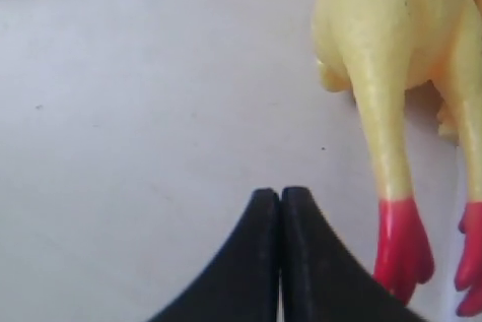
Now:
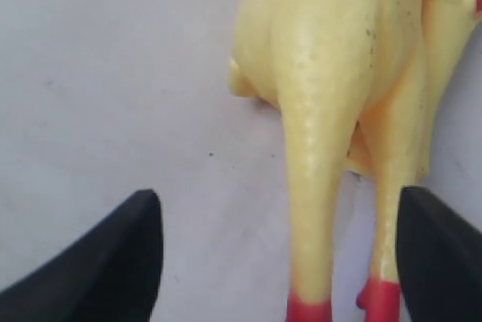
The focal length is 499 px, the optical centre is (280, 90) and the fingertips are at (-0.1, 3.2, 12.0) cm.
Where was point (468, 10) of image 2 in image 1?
out of view
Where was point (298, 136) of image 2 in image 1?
[359, 78]
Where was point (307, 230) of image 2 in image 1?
[381, 144]
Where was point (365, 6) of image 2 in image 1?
out of view
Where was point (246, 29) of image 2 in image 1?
[316, 27]
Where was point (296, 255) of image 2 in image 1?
[377, 168]
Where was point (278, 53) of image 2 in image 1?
[335, 27]
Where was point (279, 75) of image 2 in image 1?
[339, 42]
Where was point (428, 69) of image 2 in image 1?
out of view
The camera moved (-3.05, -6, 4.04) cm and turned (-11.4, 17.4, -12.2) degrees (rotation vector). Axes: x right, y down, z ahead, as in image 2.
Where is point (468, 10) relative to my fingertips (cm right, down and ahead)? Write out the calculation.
In image 1: out of view, so can't triangulate
Depth ≈ 24.1 cm
Right of the camera = (x − centre x) × depth / focal length = (468 − 280) × 24.1 / 499 = 9.1 cm
Down from the camera = (y − centre y) × depth / focal length = (10 − 90) × 24.1 / 499 = -3.9 cm
Offset = (right, down, depth) − fingertips = (9.1, -3.9, 24.1) − (-0.1, 3.2, 12.0) = (9.2, -7.1, 12.1) cm
Would closing now pinch that exact spot? no
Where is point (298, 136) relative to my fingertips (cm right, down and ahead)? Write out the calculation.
In image 1: (359, 78)
Lens distortion: small
Without the rotation = (359, 78) rotated by (11.4, -17.4, 12.2) degrees = (219, -22)
Disparity in y = -22 − 136 = -158 px
Pixels from centre = -22 − 90 = -112 px
Depth = (focal length × move down − pixels from centre × move ahead) / disparity = (499 × (-6) − (-112) × 4.04) / (-158) = (-2994 − (-452.48)) / (-158) = -2541.52 / (-158) = 16.1 cm
Right of the camera = (x − centre x) × depth / focal length = (298 − 280) × 16.1 / 499 = 0.6 cm
Down from the camera = (y − centre y) × depth / focal length = (136 − 90) × 16.1 / 499 = 1.5 cm
Offset = (right, down, depth) − fingertips = (0.6, 1.5, 16.1) − (-0.1, 3.2, 12.0) = (0.7, -1.7, 4.1) cm
Would closing now pinch that exact spot? no
